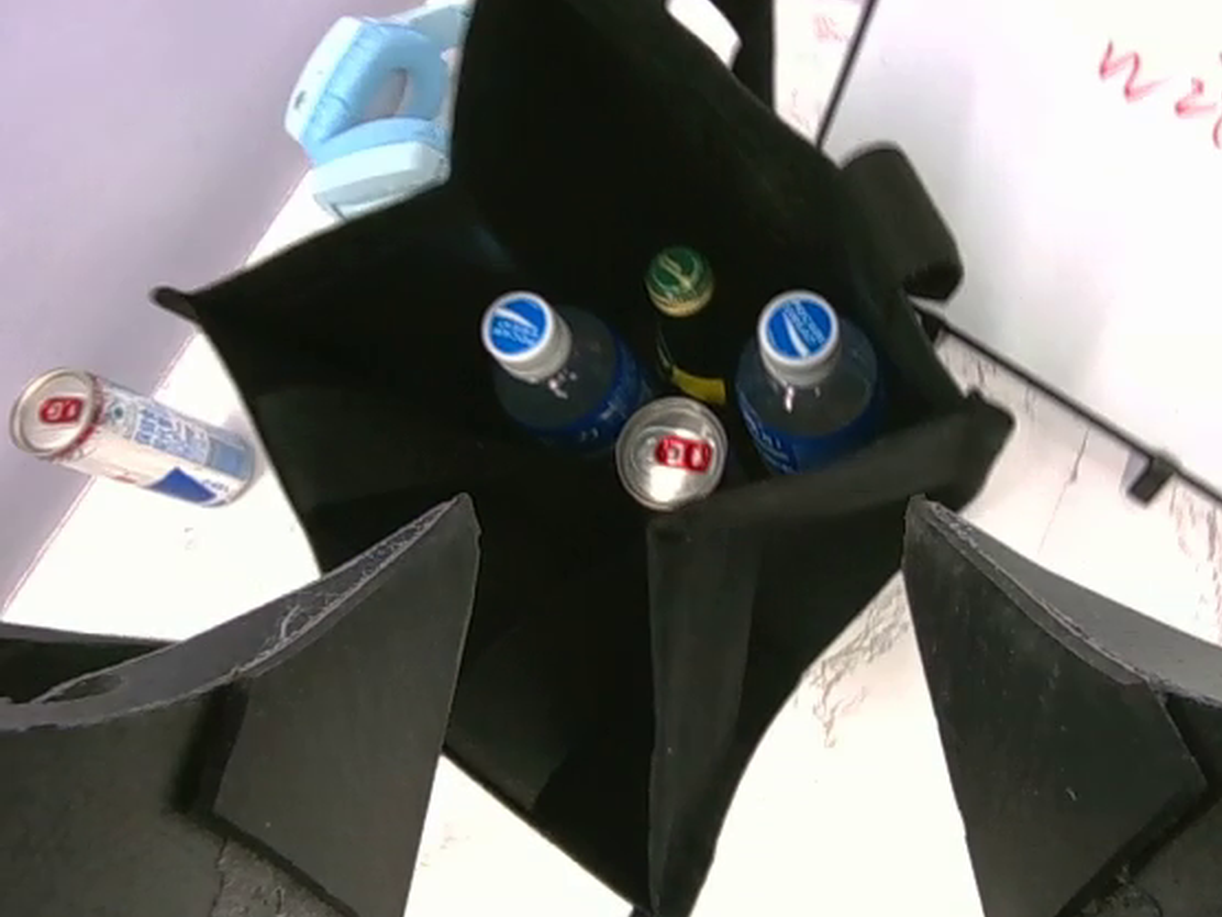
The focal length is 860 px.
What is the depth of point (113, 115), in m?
0.566
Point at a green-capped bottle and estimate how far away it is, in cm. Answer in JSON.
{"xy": [695, 355], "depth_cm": 40.5}
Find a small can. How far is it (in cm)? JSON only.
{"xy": [75, 421], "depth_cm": 46.0}
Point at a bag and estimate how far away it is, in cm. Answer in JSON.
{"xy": [598, 119], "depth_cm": 33.3}
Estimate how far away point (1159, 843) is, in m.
0.067
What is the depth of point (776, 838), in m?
0.453
